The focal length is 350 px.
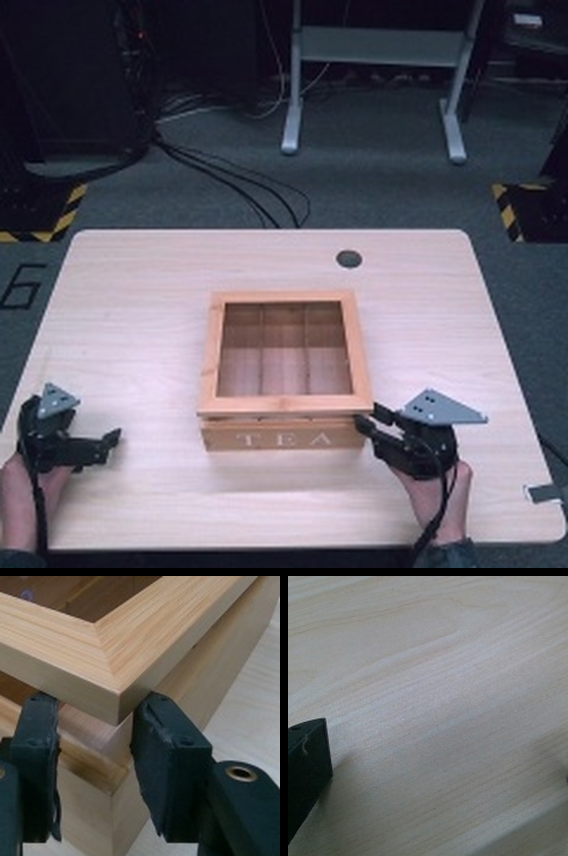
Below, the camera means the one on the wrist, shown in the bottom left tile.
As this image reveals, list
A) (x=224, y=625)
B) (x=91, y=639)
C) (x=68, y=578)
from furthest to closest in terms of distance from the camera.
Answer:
1. (x=68, y=578)
2. (x=224, y=625)
3. (x=91, y=639)

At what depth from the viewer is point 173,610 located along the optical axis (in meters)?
0.114

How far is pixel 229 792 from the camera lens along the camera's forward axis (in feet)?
0.229

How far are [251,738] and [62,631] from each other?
0.159m

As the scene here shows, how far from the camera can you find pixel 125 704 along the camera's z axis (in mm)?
86

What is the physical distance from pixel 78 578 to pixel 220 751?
0.609 ft

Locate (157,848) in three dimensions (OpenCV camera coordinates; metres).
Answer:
(0.007, 0.063, 0.177)

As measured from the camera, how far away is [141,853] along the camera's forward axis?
0.574ft

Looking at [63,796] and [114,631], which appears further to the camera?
[63,796]

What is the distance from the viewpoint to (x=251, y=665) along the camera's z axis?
0.268 m

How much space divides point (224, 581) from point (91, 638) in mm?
73

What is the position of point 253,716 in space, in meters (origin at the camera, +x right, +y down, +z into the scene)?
(0.068, -0.001, 0.237)

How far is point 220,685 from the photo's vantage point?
0.213m

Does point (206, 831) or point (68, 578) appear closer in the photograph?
point (206, 831)

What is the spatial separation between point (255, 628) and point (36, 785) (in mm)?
205

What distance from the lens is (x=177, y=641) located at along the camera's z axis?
3.94 inches

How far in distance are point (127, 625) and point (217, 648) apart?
0.082m

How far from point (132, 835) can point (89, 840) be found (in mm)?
22

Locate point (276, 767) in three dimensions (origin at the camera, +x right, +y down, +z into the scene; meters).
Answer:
(0.072, 0.028, 0.213)

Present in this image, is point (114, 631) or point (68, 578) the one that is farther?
point (68, 578)

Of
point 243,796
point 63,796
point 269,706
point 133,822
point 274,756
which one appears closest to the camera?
point 243,796

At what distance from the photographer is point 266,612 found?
0.259 metres

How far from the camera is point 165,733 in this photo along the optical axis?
79 mm
